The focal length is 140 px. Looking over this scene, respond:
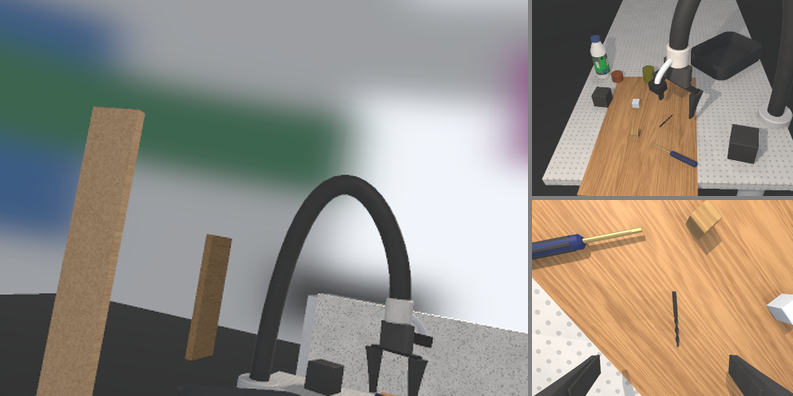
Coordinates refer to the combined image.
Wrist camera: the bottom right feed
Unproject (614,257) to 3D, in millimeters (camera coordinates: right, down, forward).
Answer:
(-49, -42, 144)

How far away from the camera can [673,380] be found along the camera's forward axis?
162 mm

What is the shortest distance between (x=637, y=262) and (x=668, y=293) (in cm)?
4.6

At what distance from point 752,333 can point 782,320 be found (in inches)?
1.26

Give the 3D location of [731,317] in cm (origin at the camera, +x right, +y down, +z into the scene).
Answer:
(7.7, 2.1, 15.6)

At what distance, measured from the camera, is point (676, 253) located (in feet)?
0.480

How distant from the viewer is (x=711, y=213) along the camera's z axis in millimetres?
123

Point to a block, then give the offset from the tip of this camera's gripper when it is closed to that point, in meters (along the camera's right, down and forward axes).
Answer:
(703, 219), offset (0.035, -0.122, 0.010)

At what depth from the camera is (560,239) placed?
12.8cm

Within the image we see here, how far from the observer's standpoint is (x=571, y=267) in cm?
14.4

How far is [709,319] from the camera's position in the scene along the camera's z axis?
0.511 feet

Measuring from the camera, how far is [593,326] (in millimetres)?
152

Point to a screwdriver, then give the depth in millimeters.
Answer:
(572, 243), 128 millimeters

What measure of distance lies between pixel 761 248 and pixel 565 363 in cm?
24.5

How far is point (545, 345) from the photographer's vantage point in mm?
153

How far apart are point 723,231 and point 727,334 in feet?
0.366

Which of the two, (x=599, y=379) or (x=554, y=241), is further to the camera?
(x=599, y=379)
